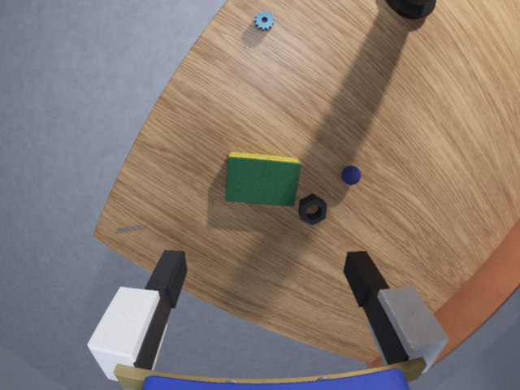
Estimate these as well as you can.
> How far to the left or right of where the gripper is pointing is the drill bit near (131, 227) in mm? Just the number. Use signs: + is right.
-214
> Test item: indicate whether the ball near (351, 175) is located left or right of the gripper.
right
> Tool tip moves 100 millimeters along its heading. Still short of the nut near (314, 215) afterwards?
Yep.
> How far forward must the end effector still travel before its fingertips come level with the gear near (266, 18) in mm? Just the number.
201
